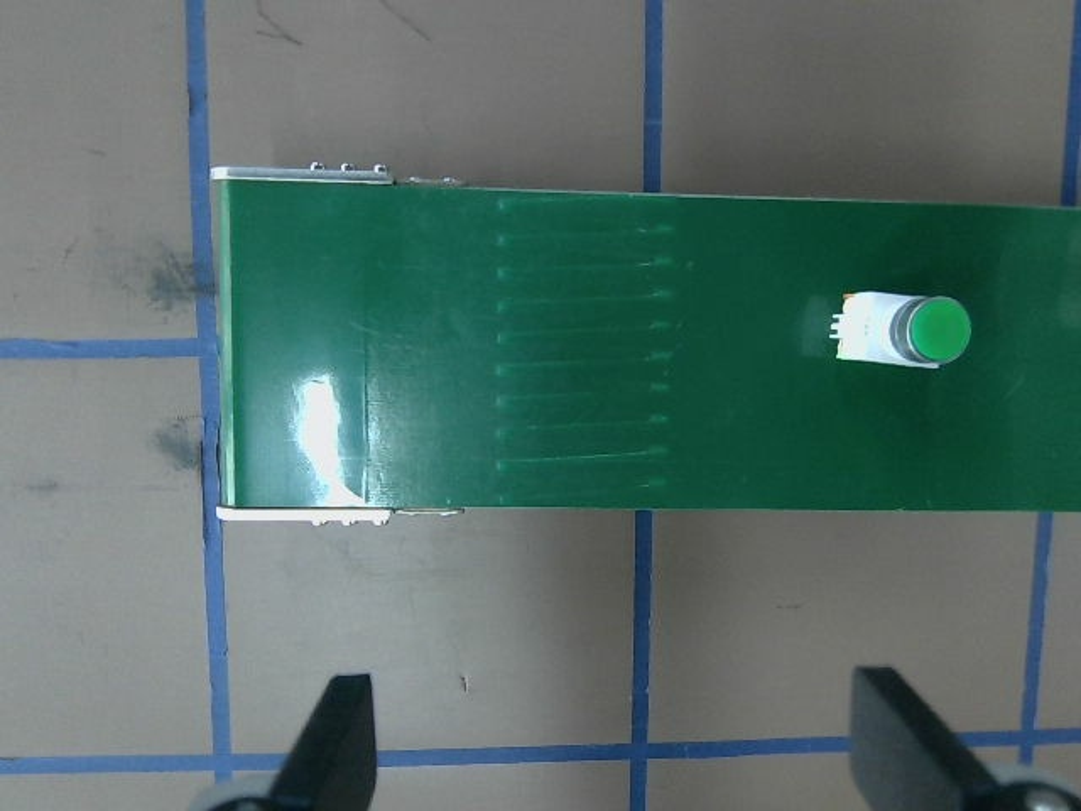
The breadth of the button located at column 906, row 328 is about 0.031 m.
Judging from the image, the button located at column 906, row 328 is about 0.063 m long.
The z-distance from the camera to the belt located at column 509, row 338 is 0.366 m.
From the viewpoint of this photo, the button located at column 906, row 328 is 0.332 m away.
